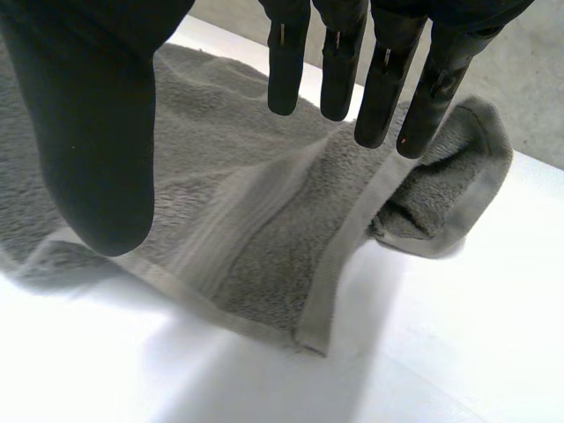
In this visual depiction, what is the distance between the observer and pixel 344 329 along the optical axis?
0.841ft

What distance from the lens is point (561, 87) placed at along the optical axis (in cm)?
51.5

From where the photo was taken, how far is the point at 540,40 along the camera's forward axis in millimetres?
505

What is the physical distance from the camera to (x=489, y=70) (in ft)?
1.804

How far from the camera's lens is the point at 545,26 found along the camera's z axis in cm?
49.6

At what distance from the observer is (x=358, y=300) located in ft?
0.910

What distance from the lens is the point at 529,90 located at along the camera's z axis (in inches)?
21.07

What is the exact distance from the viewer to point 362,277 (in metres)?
0.295

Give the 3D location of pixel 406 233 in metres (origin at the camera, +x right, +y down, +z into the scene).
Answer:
(0.119, 0.023, 0.324)

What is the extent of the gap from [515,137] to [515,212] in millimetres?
229

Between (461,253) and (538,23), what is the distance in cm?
40.5

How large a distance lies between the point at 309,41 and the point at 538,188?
0.466 m

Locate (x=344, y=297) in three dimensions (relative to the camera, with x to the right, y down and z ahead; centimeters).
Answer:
(5.2, 7.1, 27.7)

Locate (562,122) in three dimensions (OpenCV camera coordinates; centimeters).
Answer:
(43.8, -13.4, 53.0)

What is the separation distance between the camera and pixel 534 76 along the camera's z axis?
20.66 inches

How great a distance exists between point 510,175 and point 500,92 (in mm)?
158

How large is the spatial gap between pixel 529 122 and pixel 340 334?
20.45 inches
